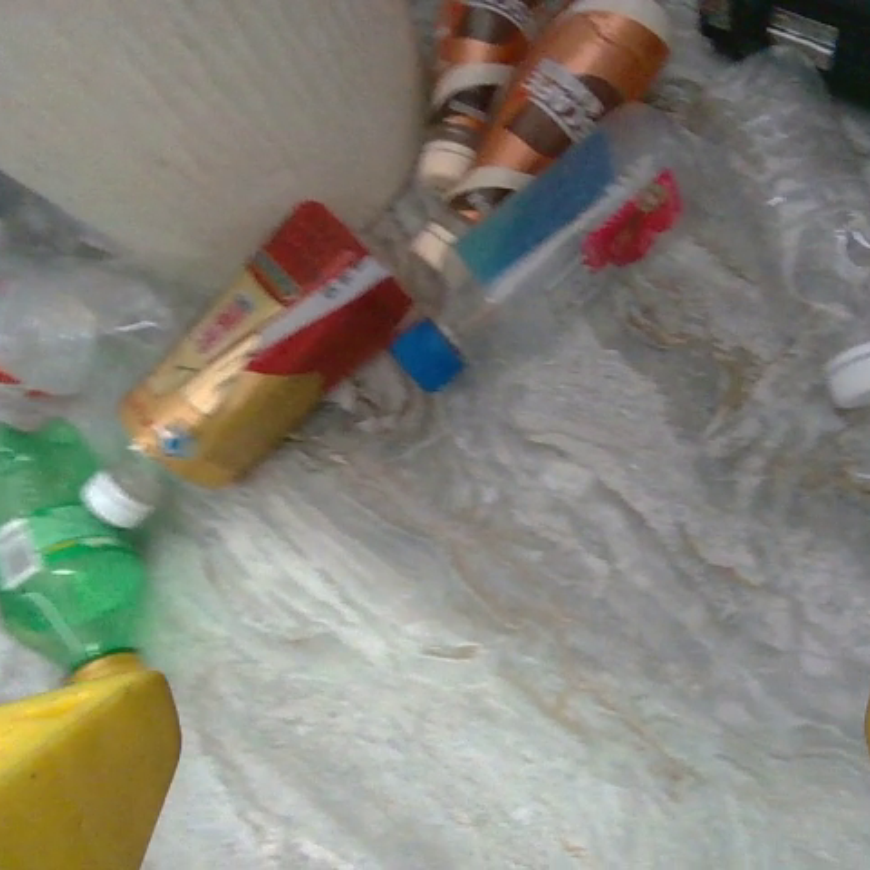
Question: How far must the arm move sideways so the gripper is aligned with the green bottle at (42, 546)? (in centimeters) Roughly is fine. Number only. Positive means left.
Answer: 22

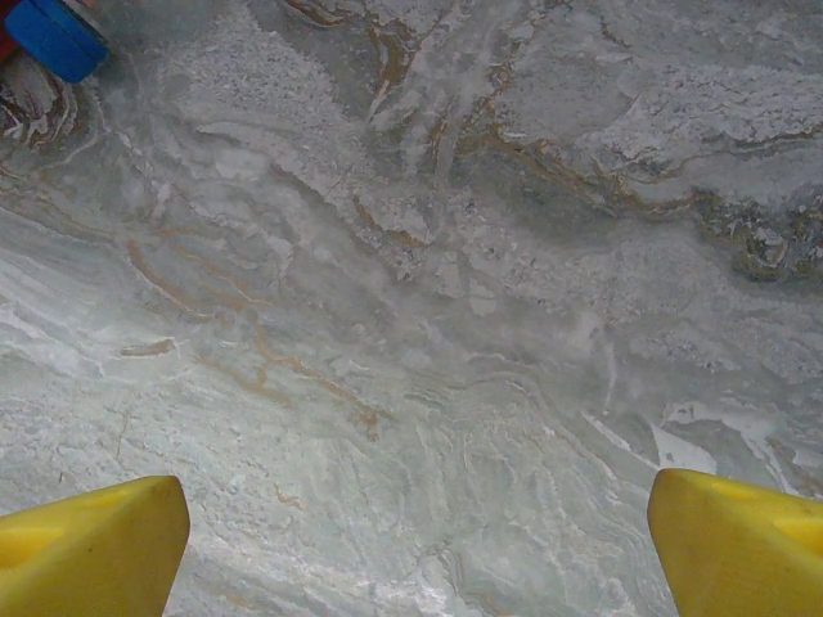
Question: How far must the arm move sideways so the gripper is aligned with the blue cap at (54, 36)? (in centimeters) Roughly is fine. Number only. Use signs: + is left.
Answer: 14

